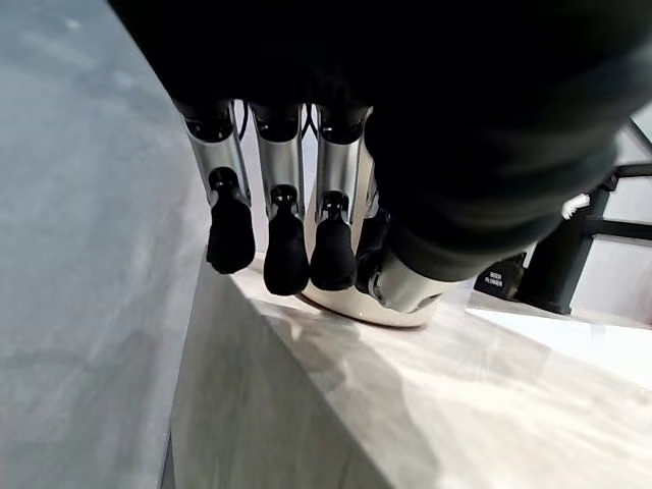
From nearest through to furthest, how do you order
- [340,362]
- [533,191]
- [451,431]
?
1. [533,191]
2. [451,431]
3. [340,362]

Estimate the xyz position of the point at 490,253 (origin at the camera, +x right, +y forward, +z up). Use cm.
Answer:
(3.9, 8.0, 0.2)

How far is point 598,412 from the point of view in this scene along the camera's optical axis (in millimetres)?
122

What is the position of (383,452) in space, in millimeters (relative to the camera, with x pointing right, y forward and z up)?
(11, 70, -42)

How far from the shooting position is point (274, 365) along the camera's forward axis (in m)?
0.12

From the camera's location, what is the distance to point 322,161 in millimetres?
124

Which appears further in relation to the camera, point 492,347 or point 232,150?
point 492,347

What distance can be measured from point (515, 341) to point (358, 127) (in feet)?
0.57

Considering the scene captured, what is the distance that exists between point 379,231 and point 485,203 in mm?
65

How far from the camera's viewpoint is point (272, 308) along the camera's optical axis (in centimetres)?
14.9

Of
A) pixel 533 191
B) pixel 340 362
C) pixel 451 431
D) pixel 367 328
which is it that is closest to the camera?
pixel 533 191

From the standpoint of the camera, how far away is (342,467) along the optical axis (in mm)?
74

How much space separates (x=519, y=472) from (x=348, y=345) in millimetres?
65

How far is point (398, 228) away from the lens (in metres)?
0.09

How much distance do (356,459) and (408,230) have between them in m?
0.06

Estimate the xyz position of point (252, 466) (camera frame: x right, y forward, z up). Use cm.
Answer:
(-3.0, 11.9, -7.6)

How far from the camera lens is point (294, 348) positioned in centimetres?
11.0

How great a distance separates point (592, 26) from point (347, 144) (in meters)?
0.08

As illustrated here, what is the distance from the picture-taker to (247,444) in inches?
4.99

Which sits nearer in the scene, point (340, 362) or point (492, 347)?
point (340, 362)

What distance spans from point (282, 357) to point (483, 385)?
76 mm

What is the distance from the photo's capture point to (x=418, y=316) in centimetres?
17.9

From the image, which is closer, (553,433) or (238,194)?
(553,433)
